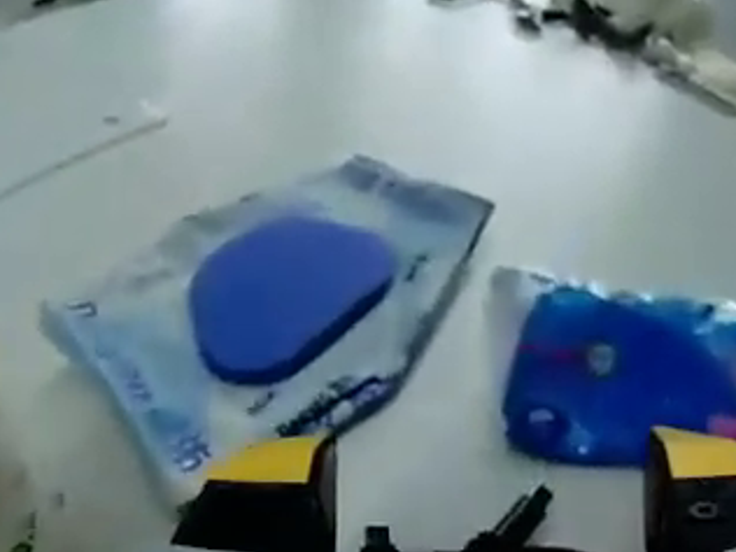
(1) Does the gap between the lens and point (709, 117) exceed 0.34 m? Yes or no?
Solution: Yes
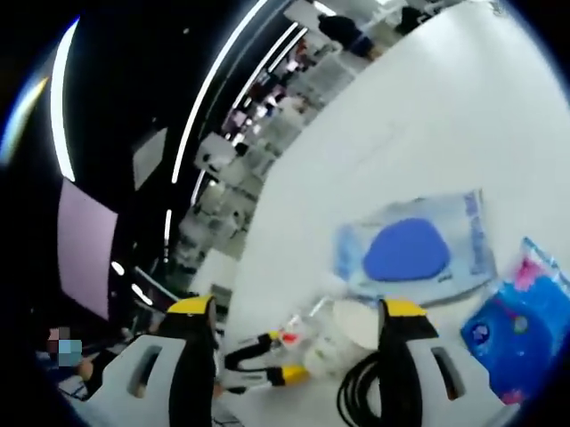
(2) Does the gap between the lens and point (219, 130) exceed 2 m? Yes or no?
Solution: Yes
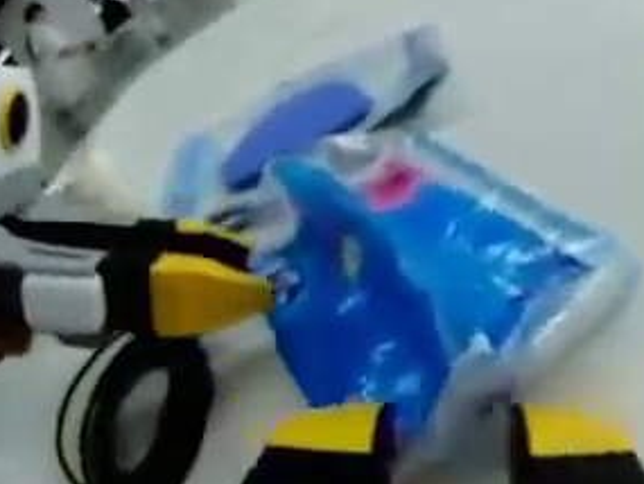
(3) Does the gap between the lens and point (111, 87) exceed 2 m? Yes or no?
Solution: Yes
